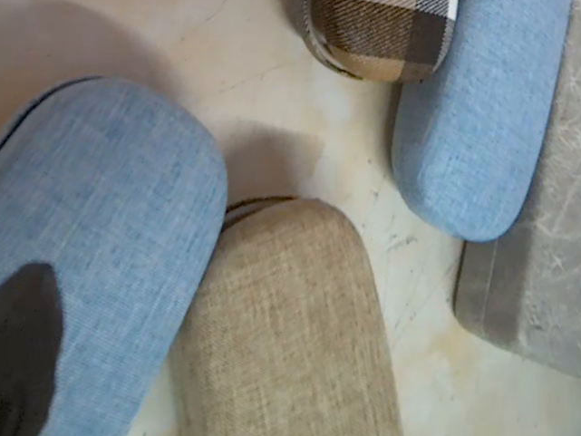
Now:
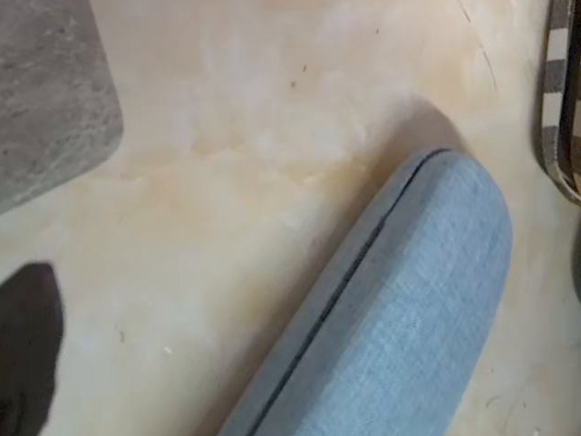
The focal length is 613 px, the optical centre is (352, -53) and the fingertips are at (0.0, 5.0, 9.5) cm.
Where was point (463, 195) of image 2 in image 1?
[85, 146]
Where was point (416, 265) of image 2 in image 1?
out of view
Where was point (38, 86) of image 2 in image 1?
out of view
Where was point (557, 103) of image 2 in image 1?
out of view
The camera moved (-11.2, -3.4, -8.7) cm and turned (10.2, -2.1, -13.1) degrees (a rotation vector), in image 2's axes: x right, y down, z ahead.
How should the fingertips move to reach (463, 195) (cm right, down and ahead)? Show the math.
In image 1: (85, 146)
Lens distortion: small
With the camera's turn undone = (85, 146) rotated by (-10.2, 2.1, 13.1) degrees = (42, 201)
Disparity in x = 42 - 463 = -421 px
Pixels from centre = 42 - 352 = -310 px
Depth = (focal length · move right - pixels from centre · move ahead) / disparity = (613 · (-11.2) - (-310) · (-8.7)) / (-421) = (-6865.6 - 2697) / (-421) = -9562.6 / (-421) = 22.7 cm
Right of the camera ≈ 4.1 cm
Down from the camera ≈ 8.6 cm
From the fingertips = (right, down, depth) - fingertips = (4.1, 8.6, 22.7) - (0.0, 5.0, 9.5) = (4.1, 3.6, 13.2) cm
Between the fingers? no
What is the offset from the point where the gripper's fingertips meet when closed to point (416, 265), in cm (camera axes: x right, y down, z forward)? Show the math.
In image 1: out of view, so can't triangulate
Depth ≈ 20.6 cm
Right of the camera ≈ 2.1 cm
Down from the camera ≈ 10.0 cm
From the fingertips = (right, down, depth) - fingertips = (2.1, 10.0, 20.6) - (0.0, 5.0, 9.5) = (2.1, 5.0, 11.1) cm
Between the fingers? no
